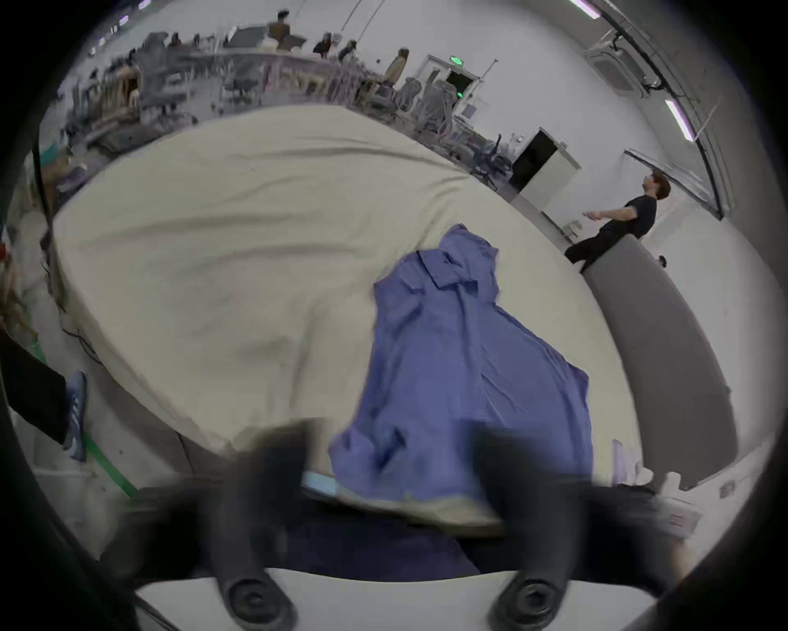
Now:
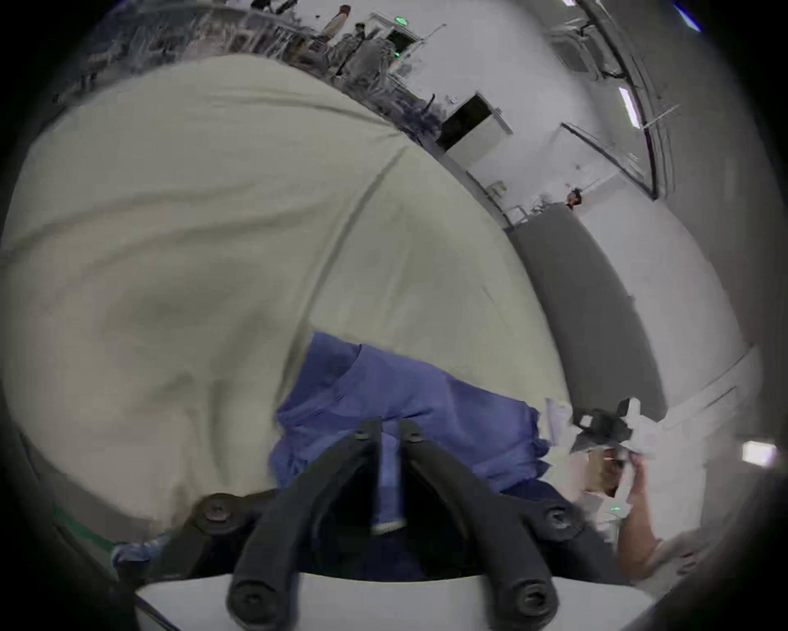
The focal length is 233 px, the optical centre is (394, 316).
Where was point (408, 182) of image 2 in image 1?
[476, 222]
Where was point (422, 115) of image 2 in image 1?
[491, 156]
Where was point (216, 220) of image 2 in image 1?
[315, 244]
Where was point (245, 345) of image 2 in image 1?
[330, 330]
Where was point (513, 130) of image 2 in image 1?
[580, 165]
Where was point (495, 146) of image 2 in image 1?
[566, 183]
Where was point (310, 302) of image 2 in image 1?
[384, 310]
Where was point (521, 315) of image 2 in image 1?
[589, 351]
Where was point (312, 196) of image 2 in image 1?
[390, 233]
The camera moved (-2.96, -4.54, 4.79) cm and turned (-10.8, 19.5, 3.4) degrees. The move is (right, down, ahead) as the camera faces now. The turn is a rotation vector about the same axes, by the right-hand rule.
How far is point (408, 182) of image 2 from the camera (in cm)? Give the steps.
In image 1: (476, 222)
Lens distortion: too large to triangulate
Depth by eye ≈ 57.7 cm
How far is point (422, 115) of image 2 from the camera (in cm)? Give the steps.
In image 1: (491, 156)
Lens distortion: too large to triangulate
Depth by eye ≈ 308.9 cm
